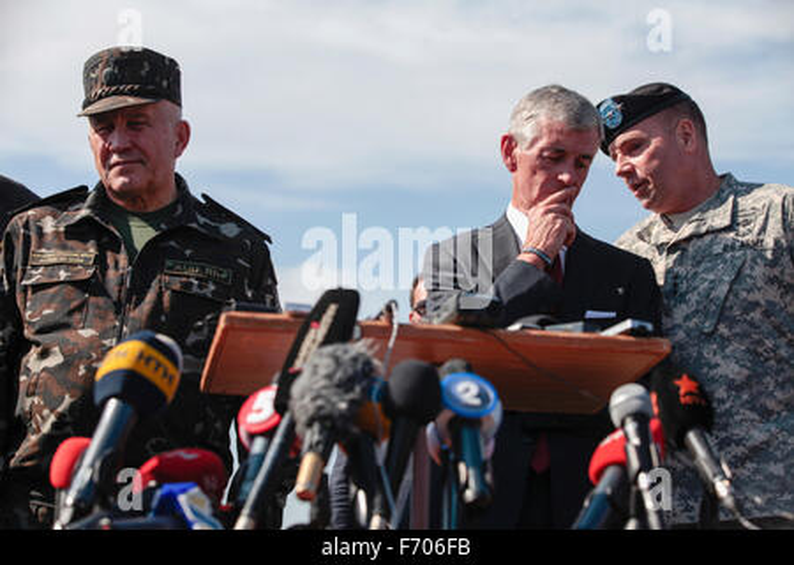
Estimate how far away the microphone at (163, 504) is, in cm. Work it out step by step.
Edge pixels: (56, 528), (223, 527)
Physical size across the view ≈ 37.2 cm
Size in pixels = sqrt((223 - 56)^2 + (528 - 527)^2) = 167 px
Focal length ≈ 1000 px
Depth = focal length * physical size / size in pixels = 1000 * 37.2 / 167 = 222.8 cm
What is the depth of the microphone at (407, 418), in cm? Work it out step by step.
Edge pixels: (396, 364), (395, 502)
Physical size across the view ≈ 31.1 cm
Size in pixels = sqrt((396 - 395)^2 + (502 - 364)^2) = 138 px
Depth = focal length * physical size / size in pixels = 1000 * 31.1 / 138 = 225.4 cm
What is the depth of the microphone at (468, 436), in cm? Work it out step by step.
Edge pixels: (479, 375), (461, 501)
Physical size across the view ≈ 28.8 cm
Size in pixels = sqrt((479 - 461)^2 + (501 - 375)^2) = 127 px
Depth = focal length * physical size / size in pixels = 1000 * 28.8 / 127 = 226.8 cm
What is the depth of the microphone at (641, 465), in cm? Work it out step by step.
Edge pixels: (627, 383), (656, 530)
Physical size across the view ≈ 34.6 cm
Size in pixels = sqrt((656 - 627)^2 + (530 - 383)^2) = 150 px
Depth = focal length * physical size / size in pixels = 1000 * 34.6 / 150 = 230.7 cm
